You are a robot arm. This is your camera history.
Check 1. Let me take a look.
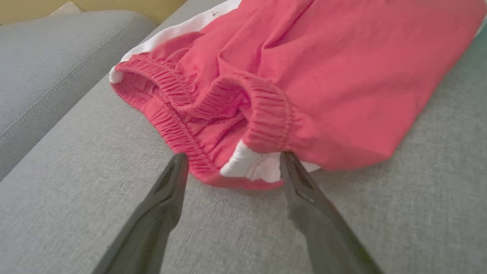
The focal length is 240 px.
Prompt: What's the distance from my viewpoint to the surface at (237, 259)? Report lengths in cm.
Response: around 11.0 centimeters

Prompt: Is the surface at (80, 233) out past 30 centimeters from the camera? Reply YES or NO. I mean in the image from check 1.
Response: NO

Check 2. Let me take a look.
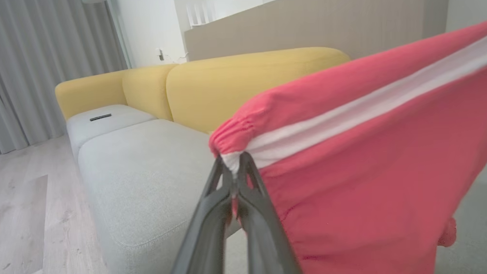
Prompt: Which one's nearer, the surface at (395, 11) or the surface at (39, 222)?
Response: the surface at (395, 11)

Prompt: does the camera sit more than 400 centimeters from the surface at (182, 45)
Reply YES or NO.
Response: NO

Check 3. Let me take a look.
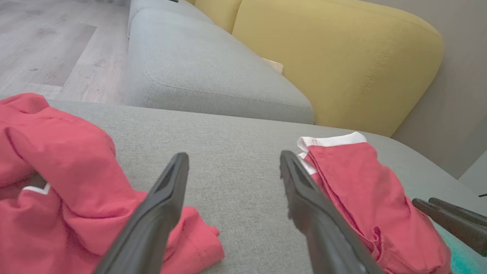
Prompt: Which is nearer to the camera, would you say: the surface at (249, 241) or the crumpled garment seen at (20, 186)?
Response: the crumpled garment seen at (20, 186)

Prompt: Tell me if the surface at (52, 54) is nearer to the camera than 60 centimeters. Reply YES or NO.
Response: NO

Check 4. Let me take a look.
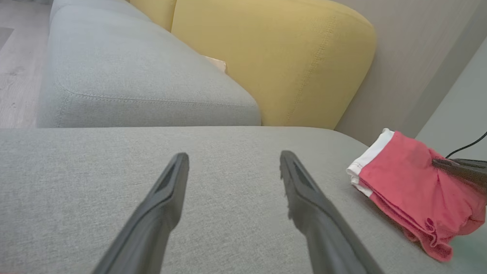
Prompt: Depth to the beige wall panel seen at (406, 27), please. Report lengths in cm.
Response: around 75.3 centimeters

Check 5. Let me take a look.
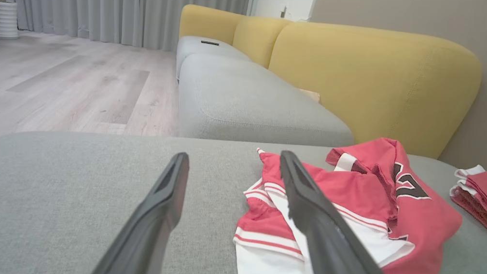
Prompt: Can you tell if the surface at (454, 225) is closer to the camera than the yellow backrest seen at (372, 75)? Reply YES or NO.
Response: YES

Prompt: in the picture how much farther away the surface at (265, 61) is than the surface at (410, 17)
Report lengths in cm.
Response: around 71.4 centimeters

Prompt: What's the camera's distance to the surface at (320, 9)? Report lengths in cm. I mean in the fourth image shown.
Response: around 67.8 centimeters

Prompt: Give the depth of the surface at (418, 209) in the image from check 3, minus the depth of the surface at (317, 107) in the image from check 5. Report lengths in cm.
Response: -64.7 centimeters

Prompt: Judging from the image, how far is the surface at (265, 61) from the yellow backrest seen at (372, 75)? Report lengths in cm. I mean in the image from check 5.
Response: around 103.4 centimeters

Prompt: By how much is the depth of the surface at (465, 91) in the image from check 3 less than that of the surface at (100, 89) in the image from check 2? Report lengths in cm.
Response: 166.1 centimeters

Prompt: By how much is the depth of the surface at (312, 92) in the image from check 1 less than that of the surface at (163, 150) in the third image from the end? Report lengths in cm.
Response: 12.9 centimeters

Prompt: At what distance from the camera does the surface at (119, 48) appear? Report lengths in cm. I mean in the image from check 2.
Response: around 322.9 centimeters

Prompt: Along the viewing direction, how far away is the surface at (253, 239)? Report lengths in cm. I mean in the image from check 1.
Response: around 11.5 centimeters

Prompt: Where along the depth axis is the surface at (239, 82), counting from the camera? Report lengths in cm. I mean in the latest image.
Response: around 94.8 centimeters

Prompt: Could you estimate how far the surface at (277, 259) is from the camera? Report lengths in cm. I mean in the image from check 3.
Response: around 20.1 centimeters

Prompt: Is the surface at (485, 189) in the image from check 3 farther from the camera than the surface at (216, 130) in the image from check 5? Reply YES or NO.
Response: YES

